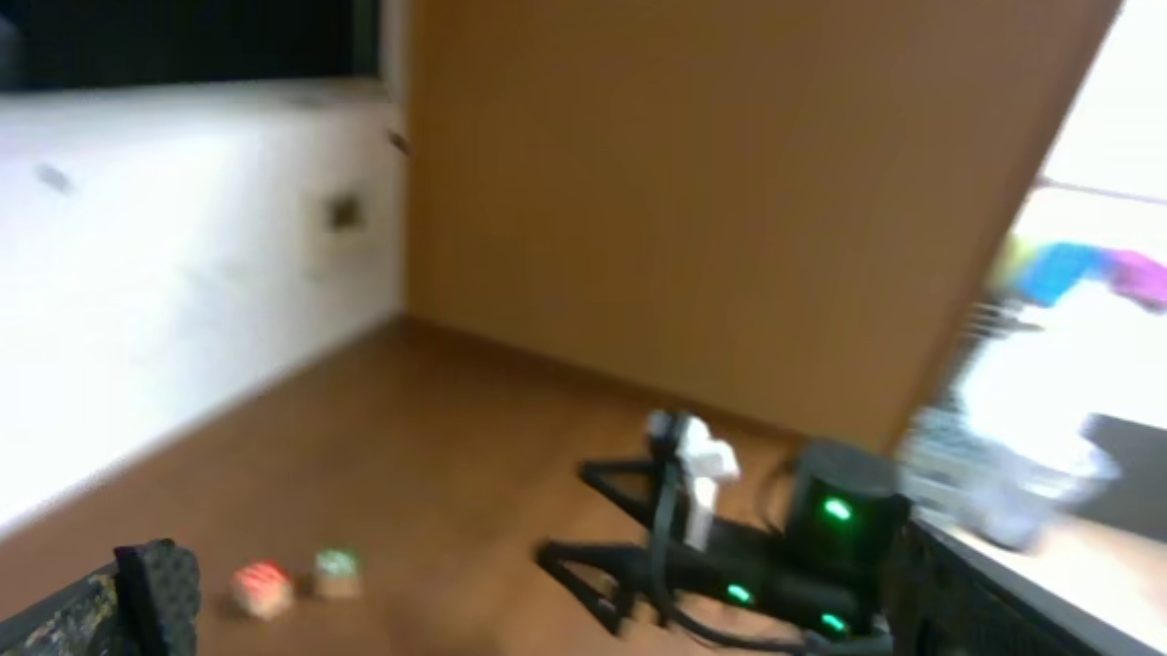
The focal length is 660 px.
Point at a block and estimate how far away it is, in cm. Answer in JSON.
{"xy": [262, 583], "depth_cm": 58.7}
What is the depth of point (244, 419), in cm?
85.8
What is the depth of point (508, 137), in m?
1.012
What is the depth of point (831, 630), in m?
0.427
